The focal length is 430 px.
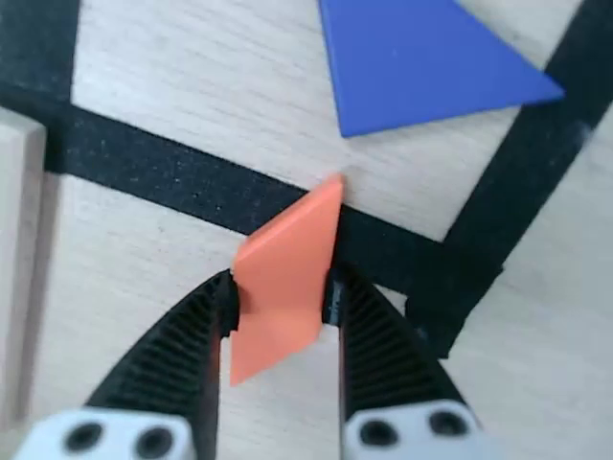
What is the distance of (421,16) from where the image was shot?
0.086 meters

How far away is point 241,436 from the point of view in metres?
0.155

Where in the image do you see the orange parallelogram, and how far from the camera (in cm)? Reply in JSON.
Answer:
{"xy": [288, 260], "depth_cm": 11.5}

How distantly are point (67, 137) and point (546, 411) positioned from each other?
0.540 ft

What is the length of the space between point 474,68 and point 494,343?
83mm

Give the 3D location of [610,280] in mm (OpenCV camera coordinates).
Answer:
(85, 15, 120)

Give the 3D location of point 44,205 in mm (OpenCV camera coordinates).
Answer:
(-69, -5, 118)

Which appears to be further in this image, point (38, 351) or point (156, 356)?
point (38, 351)

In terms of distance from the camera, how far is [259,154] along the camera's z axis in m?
0.108

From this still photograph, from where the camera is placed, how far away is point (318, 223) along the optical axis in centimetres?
11.0

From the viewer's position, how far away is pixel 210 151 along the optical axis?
108mm

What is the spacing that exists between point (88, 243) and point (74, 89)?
0.139 ft

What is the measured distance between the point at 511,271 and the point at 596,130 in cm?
4.1

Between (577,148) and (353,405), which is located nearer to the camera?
(353,405)

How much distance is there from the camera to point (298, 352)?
0.449 feet

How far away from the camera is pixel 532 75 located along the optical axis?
0.293 ft

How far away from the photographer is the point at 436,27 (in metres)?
0.086

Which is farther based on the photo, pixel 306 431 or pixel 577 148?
pixel 306 431
